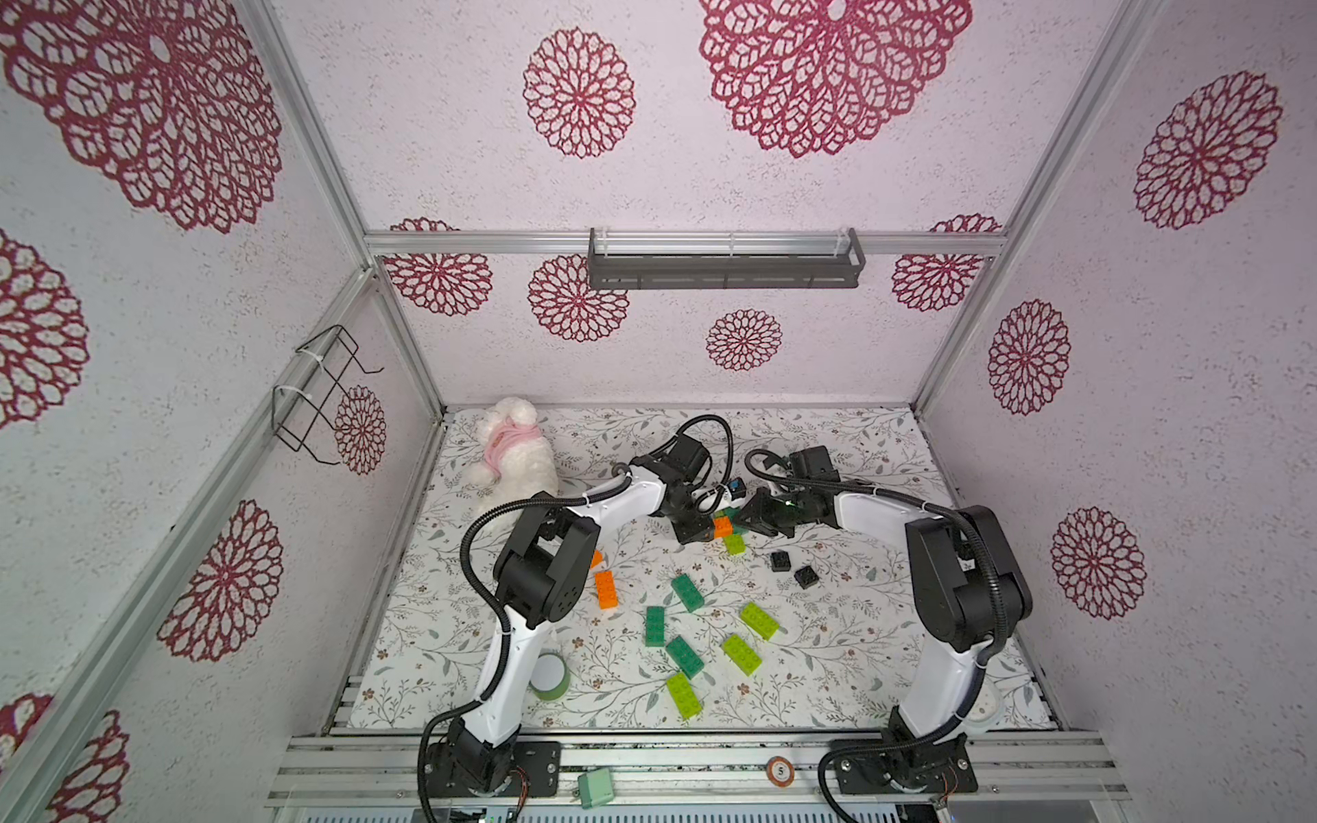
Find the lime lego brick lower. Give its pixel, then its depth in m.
(744, 655), 0.849 m
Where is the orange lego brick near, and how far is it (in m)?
(608, 599), 0.916 m
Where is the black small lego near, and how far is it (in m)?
(807, 577), 0.941 m
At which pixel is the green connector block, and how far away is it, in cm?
(597, 781), 73.2 cm
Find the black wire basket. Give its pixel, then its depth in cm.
(292, 413), 73.6 cm
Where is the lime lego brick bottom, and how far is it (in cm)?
(684, 696), 80.8 cm
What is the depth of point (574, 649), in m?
0.872
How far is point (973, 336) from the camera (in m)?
1.086
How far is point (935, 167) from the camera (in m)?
0.864
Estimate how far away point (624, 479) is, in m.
0.687
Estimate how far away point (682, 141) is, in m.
0.830
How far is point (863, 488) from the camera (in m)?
0.722
